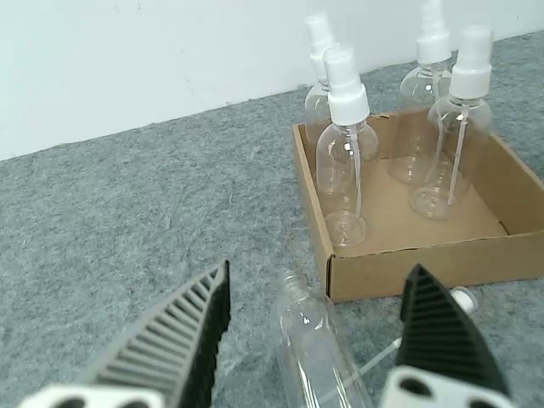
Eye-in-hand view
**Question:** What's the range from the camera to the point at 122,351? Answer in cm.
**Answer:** About 8.5 centimetres from the camera.

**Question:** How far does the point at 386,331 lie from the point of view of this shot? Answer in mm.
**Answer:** Somewhere near 278 millimetres.

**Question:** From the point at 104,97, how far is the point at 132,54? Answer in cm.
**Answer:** approx 7.4 centimetres

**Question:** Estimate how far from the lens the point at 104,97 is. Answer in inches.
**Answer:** The point at 104,97 sits about 21.4 inches away.

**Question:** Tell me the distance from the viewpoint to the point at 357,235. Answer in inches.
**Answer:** I'd say 13.4 inches.

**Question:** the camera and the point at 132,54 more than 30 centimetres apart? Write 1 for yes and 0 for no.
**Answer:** 1

